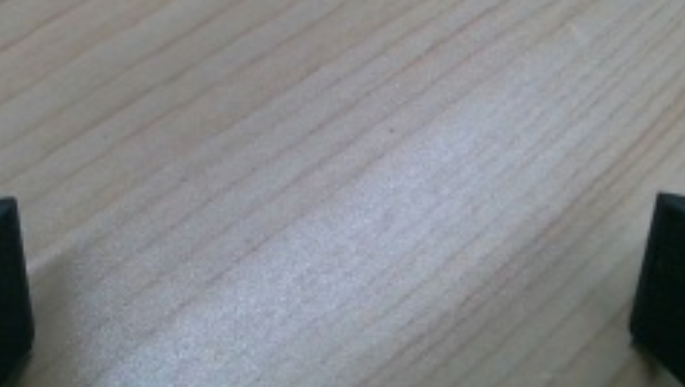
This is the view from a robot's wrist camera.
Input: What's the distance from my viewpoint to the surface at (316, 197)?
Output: About 5.5 in.
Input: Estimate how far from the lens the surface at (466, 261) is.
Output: About 5.4 in.
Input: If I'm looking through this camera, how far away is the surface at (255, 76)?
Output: About 6.0 in.
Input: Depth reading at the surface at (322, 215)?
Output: About 5.5 in.
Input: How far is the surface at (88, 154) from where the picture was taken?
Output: About 5.5 in.
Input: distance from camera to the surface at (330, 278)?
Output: About 5.2 in.
